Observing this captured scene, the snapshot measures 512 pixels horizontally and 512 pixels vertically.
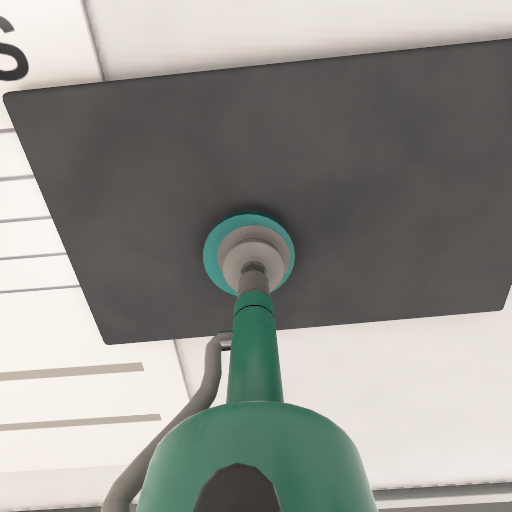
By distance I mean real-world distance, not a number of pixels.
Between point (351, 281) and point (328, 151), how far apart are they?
88mm

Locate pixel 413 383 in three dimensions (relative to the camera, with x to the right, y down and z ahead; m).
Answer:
(0.143, 0.116, 0.268)

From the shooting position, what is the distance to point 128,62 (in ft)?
0.516

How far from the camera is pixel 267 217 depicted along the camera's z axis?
0.168m

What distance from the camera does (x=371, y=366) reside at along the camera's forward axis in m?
0.258

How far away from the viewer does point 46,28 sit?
148mm

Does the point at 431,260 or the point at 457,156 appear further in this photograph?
the point at 431,260

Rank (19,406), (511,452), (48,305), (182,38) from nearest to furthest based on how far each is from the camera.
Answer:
1. (182,38)
2. (48,305)
3. (19,406)
4. (511,452)

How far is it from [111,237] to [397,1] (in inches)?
7.94

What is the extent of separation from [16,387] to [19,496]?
0.195 metres

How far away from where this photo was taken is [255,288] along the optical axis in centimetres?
13.5

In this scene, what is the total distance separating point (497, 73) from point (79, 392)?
37.2cm

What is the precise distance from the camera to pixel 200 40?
0.153m

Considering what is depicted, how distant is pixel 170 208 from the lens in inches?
6.93

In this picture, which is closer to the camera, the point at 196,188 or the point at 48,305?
the point at 196,188

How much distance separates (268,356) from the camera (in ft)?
0.322

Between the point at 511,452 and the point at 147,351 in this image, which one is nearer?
the point at 147,351

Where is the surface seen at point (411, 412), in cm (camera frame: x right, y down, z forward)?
(15.1, 15.2, 28.5)

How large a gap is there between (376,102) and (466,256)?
0.119 meters

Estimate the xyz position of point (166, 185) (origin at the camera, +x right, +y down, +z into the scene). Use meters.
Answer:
(-0.052, -0.041, 0.170)

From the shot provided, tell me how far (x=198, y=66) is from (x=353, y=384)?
0.894 ft

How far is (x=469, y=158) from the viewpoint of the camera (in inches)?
6.58

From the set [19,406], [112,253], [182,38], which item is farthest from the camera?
[19,406]
